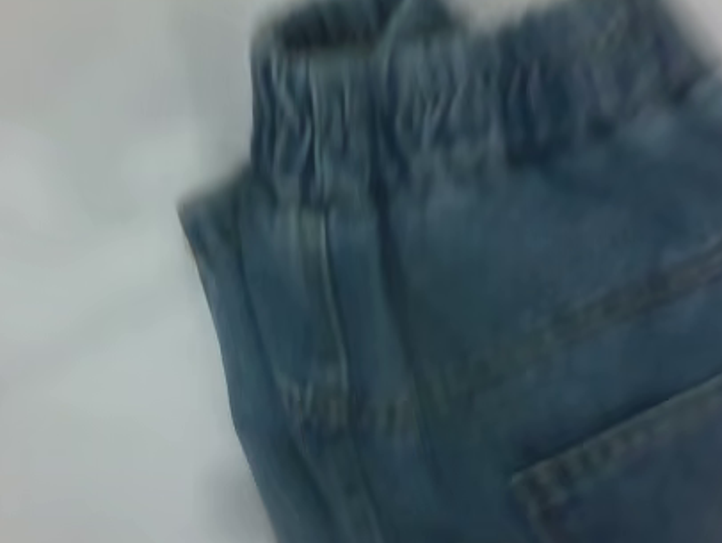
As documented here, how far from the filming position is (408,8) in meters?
0.40

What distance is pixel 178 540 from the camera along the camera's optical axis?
1.289 ft

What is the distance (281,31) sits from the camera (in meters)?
0.40

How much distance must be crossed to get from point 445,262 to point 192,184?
0.10 m

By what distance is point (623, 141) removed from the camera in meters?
0.41

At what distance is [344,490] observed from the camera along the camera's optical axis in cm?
39.1

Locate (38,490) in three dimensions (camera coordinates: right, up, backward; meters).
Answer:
(-0.119, -0.081, -0.390)

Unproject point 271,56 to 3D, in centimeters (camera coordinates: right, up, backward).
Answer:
(-3.3, 7.8, -39.6)

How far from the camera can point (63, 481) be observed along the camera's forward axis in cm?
39.1

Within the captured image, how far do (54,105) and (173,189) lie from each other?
0.05 m

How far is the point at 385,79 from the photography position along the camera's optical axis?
1.311ft

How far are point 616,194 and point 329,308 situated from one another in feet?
0.38

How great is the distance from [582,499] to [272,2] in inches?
8.37

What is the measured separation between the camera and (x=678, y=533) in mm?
399

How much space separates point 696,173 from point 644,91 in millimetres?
36

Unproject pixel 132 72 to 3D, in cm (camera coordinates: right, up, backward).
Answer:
(-8.2, 7.2, -39.0)

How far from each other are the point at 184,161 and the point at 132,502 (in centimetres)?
12.7

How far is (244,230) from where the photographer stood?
39.5cm
